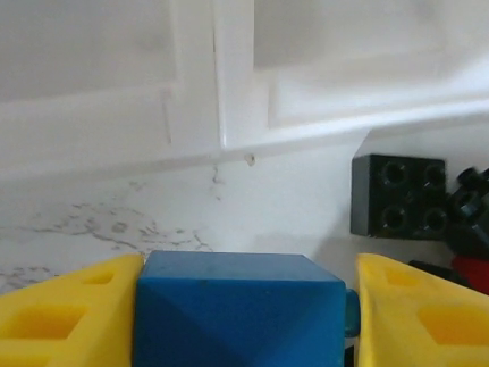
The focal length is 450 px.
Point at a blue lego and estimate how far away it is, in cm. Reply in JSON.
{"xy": [238, 331], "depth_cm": 8.1}
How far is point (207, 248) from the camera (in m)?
0.17
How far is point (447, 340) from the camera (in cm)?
7.1
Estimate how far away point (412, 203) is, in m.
0.16
